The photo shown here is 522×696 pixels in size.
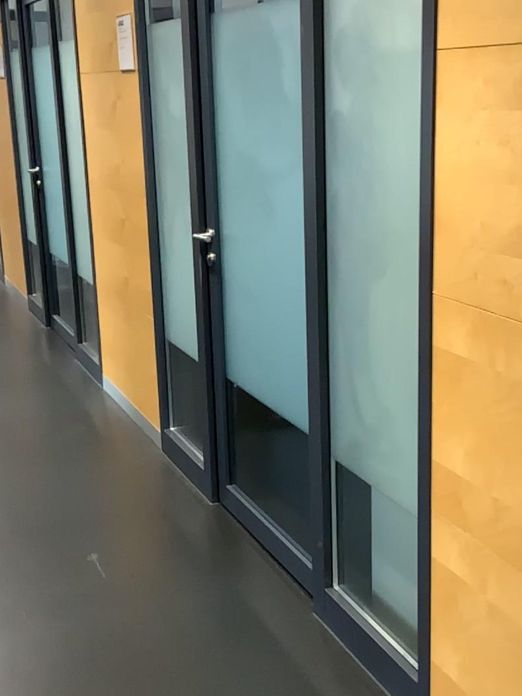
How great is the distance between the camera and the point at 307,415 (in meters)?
3.05

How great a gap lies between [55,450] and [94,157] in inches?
51.8

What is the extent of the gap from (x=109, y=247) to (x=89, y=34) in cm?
93

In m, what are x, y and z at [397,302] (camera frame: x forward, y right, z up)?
(2.44, 0.32, 0.11)

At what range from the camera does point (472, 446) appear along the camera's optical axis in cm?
220

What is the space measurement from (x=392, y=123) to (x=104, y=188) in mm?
2131

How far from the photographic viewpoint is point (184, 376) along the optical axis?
12.8ft

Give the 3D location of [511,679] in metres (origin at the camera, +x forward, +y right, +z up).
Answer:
(2.16, 0.51, -0.68)

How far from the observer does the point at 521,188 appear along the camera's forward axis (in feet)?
6.32

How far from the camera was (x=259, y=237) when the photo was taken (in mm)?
4406

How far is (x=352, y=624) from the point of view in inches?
114

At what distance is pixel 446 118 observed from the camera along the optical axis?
7.04 ft

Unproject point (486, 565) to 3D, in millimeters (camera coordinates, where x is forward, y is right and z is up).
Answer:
(2205, 471, -453)

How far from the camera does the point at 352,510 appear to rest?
9.44ft

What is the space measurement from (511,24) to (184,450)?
2.43 meters

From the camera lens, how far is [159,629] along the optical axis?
301 cm
